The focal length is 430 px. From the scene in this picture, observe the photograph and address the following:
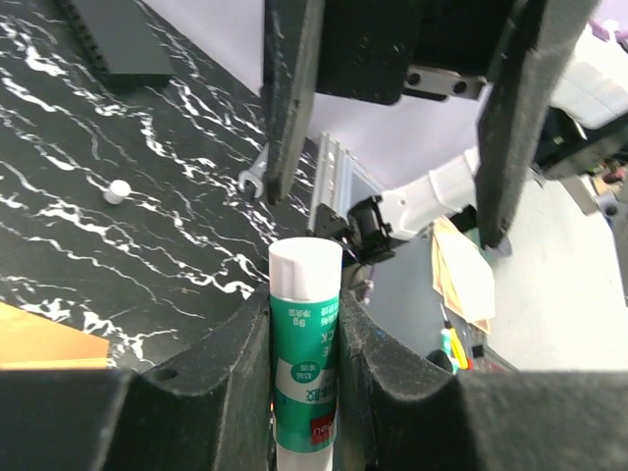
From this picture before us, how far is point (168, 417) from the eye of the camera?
4.5 cm

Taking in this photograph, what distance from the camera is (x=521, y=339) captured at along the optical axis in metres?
2.378

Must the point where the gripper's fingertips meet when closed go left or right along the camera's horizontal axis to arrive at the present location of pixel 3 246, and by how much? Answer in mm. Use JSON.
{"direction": "left", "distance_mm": 276}

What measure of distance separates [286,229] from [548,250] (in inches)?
92.74

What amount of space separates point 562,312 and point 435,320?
1820 millimetres

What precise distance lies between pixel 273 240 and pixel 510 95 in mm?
516

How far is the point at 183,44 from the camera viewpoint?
0.673 m

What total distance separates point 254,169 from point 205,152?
8.4 cm

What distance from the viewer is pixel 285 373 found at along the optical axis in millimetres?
118

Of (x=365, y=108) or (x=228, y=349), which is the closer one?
(x=228, y=349)

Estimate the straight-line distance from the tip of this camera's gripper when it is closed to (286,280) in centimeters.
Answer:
4.1

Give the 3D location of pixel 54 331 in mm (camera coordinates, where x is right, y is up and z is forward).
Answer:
(-222, -82, 357)

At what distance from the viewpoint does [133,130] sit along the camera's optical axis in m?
0.533

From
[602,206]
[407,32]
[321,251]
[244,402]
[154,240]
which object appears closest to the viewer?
[244,402]

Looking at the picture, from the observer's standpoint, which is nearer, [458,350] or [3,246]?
[3,246]

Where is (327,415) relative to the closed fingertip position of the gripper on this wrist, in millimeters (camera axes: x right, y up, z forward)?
(8, -33, -27)

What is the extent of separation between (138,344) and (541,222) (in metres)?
2.747

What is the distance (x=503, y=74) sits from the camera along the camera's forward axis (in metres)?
0.141

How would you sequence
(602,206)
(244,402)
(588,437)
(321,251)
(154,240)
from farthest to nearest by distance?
(602,206)
(154,240)
(321,251)
(244,402)
(588,437)

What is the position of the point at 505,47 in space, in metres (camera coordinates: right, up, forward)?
(0.072, 0.070, 0.159)

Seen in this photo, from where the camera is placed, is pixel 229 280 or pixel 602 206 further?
pixel 602 206

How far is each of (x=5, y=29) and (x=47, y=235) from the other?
0.252 metres

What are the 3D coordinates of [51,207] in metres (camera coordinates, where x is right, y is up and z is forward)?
(-0.263, 0.028, 0.420)

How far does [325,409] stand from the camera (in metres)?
0.121

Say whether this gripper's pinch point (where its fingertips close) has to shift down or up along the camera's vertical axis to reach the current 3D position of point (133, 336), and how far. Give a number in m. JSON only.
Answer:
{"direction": "down", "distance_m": 0.083}

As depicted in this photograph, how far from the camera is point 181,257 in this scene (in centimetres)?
50.4

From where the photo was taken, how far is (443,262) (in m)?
1.001
